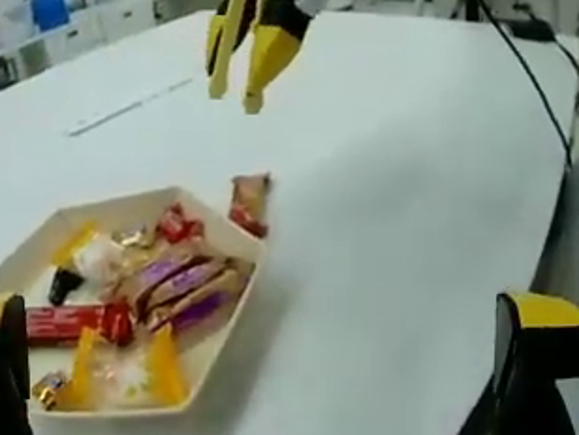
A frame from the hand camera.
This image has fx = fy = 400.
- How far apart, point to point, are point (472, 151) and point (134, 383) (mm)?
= 348
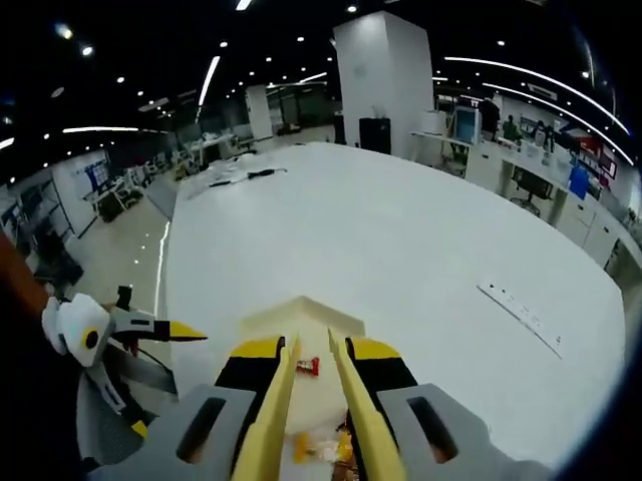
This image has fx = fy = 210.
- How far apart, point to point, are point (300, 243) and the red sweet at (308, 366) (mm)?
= 319
